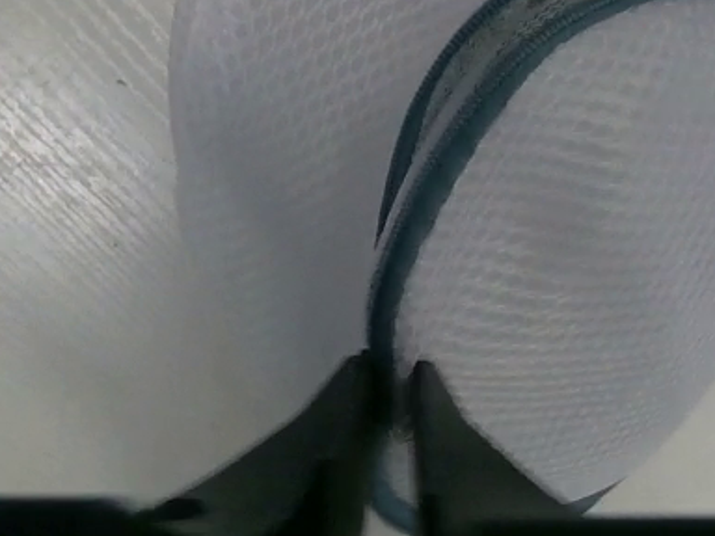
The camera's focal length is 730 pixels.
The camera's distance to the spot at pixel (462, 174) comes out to 7 inches.
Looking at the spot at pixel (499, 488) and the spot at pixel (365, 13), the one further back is the spot at pixel (365, 13).
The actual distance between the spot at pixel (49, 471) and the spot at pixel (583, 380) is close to 6 inches.
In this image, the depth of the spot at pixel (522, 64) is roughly 7 inches.
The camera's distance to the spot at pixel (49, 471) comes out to 8 inches.
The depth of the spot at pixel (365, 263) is 8 inches.
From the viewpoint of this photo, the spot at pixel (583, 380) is 8 inches away.
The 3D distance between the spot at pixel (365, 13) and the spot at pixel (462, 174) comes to 2 inches.
